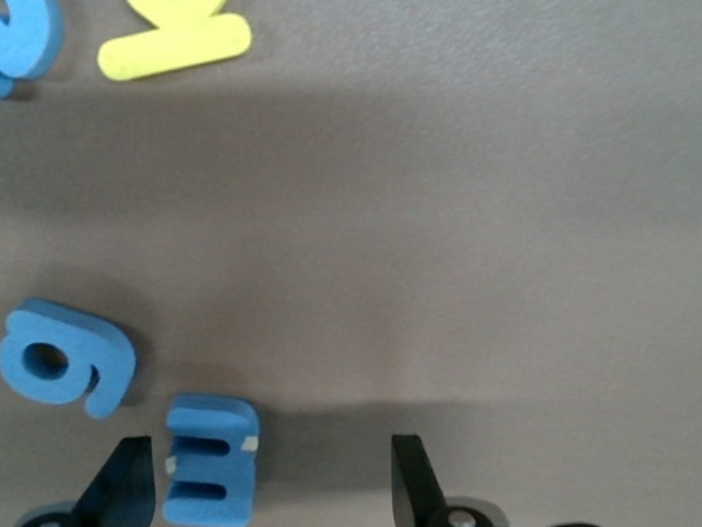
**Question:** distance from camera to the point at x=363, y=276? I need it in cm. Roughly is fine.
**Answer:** 15 cm

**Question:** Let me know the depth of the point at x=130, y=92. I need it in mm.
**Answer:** 133 mm

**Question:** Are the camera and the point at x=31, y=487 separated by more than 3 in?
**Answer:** yes

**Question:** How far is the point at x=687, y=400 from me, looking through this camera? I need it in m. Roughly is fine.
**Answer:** 0.17 m

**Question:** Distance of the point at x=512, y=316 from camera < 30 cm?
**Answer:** yes

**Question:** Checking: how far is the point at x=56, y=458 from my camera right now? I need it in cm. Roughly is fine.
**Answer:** 16 cm

